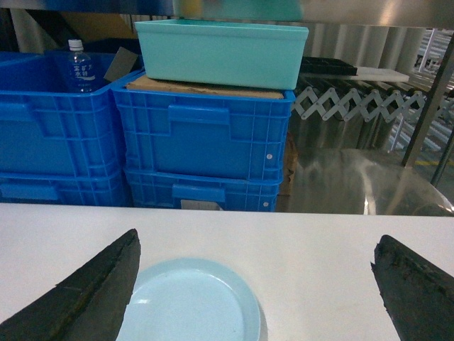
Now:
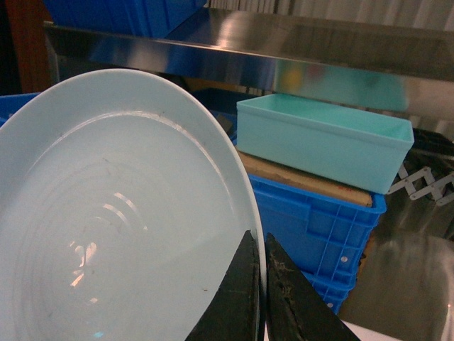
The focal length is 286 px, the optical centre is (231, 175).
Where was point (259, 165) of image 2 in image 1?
[173, 85]
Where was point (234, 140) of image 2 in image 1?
[142, 72]
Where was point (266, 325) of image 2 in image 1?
on the gripper
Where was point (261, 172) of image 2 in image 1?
[175, 89]
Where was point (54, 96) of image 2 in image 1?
out of view
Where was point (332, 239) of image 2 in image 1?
[255, 139]
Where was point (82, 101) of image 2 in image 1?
out of view
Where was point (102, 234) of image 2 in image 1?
out of view
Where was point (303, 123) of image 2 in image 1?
[207, 31]
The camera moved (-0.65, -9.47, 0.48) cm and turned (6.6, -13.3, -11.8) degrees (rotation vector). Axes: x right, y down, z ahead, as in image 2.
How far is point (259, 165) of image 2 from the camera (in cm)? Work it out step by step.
Match in image 1: (173, 85)
Lens distortion: small
Without the rotation = (173, 85) rotated by (-6.6, 13.3, 11.8) degrees = (256, 118)
Shift in y = 118 - 165 = -47 px
Pixels from centre = 118 - 175 = -57 px
Depth = (focal length × move down - pixels from centre × move ahead) / shift = (286 × (-9.47) - (-57) × 0.48) / (-47) = (-2708.42 - (-27.36)) / (-47) = -2681.06 / (-47) = 57.0 cm
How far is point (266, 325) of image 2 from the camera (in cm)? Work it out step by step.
Match in image 1: it moves with the camera, so can't triangulate
Depth ≈ 8.7 cm
